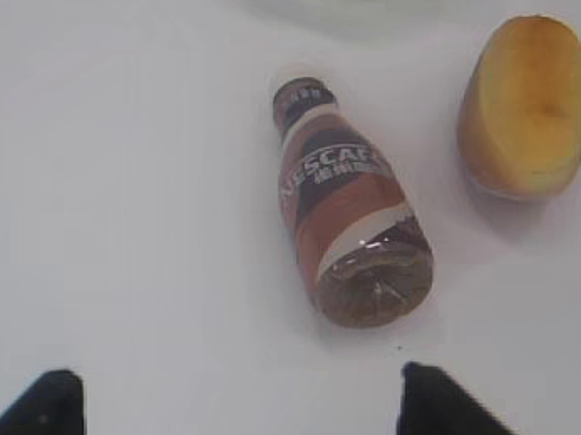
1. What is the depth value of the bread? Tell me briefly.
Somewhere near 39 cm.
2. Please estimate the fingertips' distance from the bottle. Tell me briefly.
About 25 cm from the bottle.
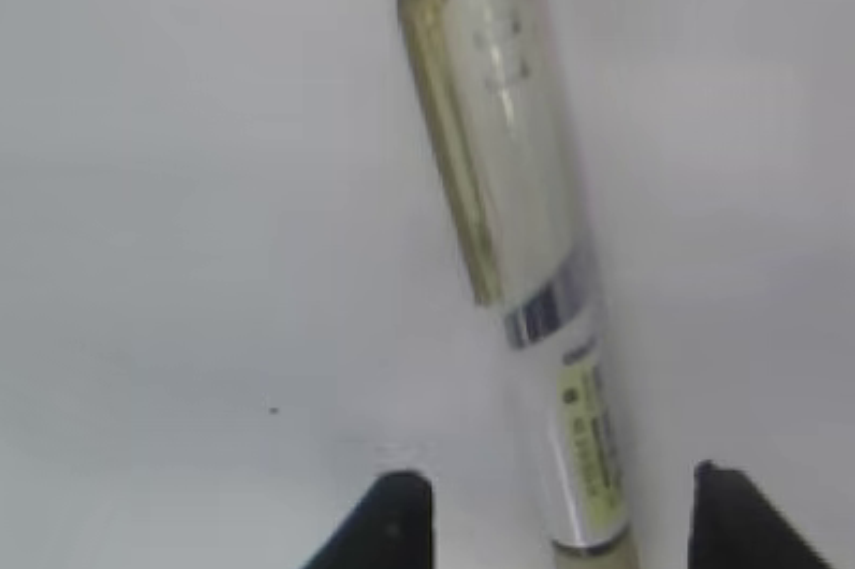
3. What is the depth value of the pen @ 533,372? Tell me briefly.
Somewhere near 13 cm.
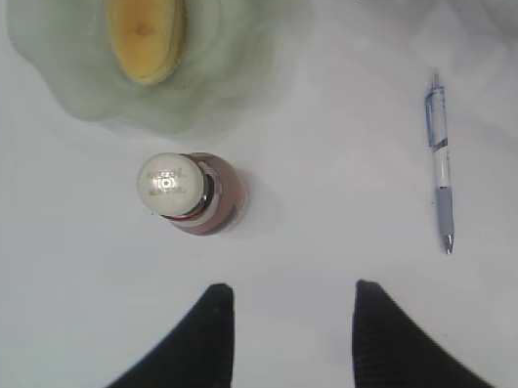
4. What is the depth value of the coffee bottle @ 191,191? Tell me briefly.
Somewhere near 24 cm.
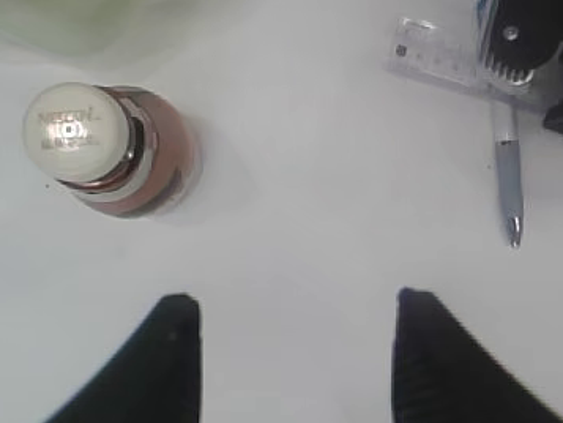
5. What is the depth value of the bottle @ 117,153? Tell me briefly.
Somewhere near 26 cm.
